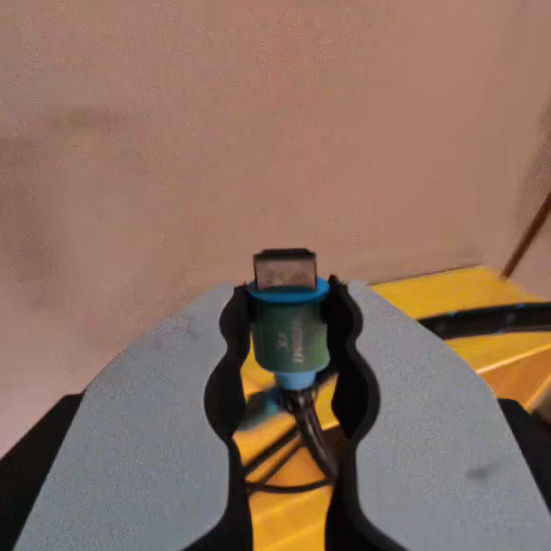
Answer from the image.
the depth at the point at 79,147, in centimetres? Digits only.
23.2
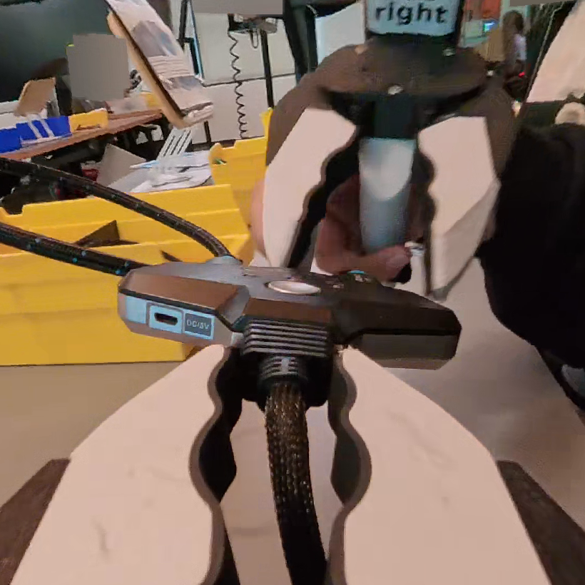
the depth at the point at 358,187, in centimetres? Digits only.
29.4
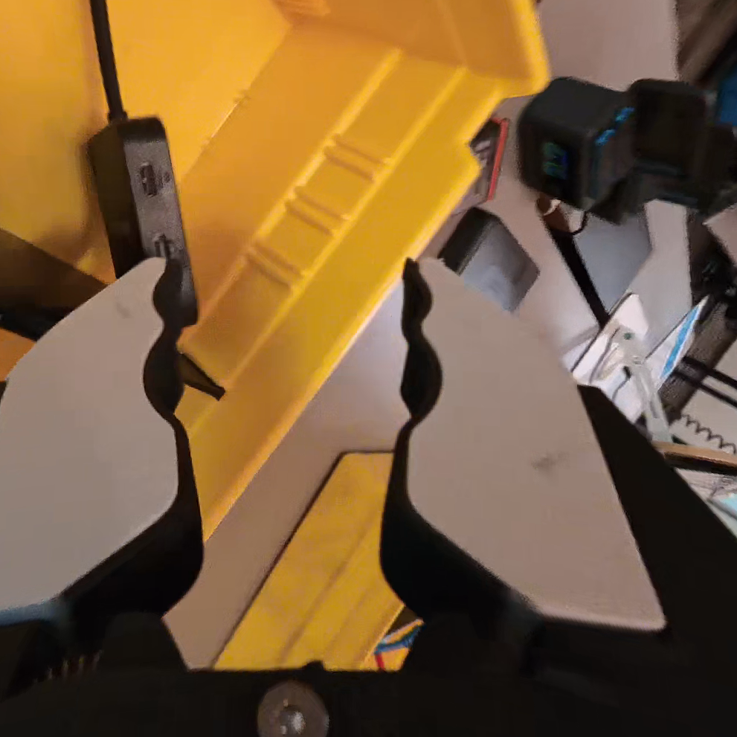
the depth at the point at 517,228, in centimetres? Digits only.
48.2
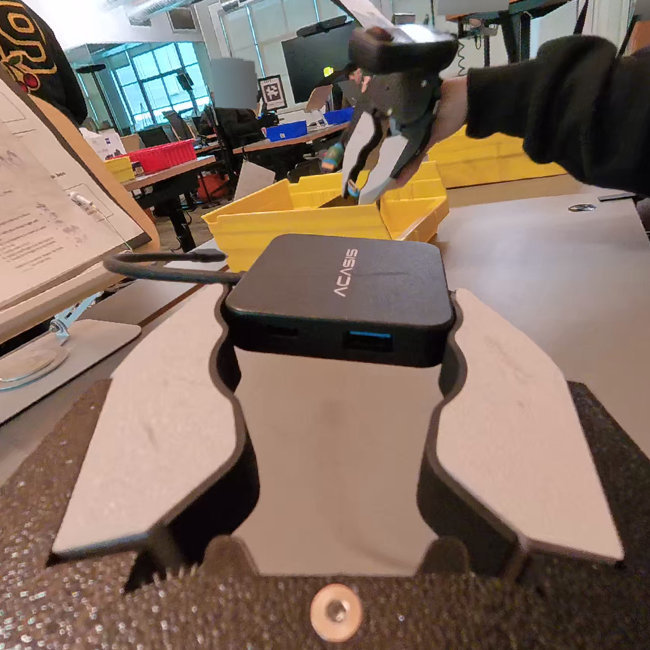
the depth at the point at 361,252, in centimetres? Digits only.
13.9
